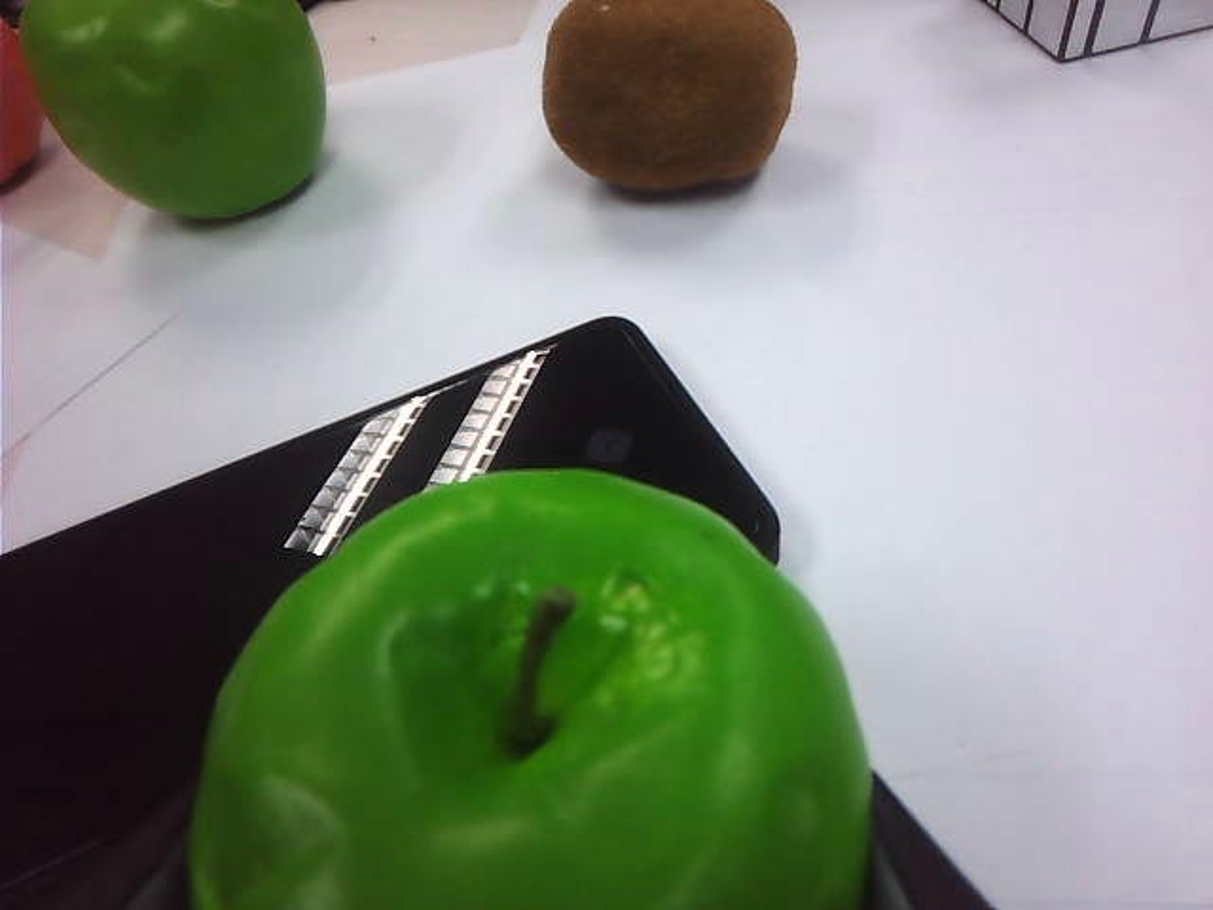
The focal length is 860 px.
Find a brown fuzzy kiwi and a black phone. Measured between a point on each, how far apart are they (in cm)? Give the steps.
Brown fuzzy kiwi: pixel (668, 93), depth ≈ 22.3 cm
Black phone: pixel (133, 607), depth ≈ 17.3 cm
Gap across the image ≈ 16.5 cm
Depth gap = 22.3 - 17.3 = 5.0 cm
Straight-line distance = sqrt(gap across the image^2 + depth gap^2) = sqrt(16.5^2 + 5.0^2) = 17.2 cm
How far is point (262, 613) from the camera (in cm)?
16.8
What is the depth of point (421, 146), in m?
0.30
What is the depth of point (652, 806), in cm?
7.7
